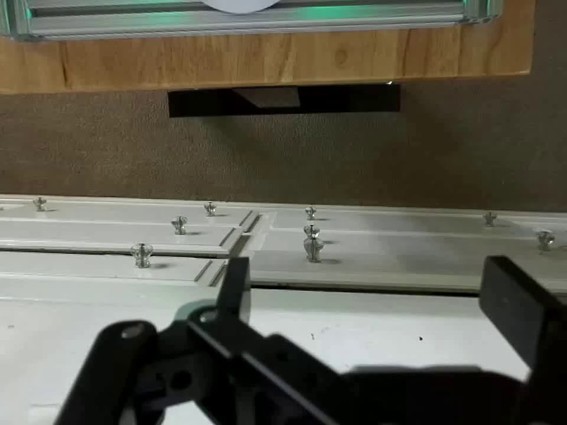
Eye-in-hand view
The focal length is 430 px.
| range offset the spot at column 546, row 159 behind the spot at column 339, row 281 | 66cm |
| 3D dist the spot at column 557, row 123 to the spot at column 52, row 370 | 128cm |
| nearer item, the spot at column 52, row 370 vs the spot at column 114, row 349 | the spot at column 114, row 349 |
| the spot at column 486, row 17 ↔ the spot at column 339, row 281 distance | 32cm |
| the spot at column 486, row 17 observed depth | 43cm |
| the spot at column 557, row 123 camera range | 117cm |
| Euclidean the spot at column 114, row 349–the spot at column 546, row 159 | 134cm |
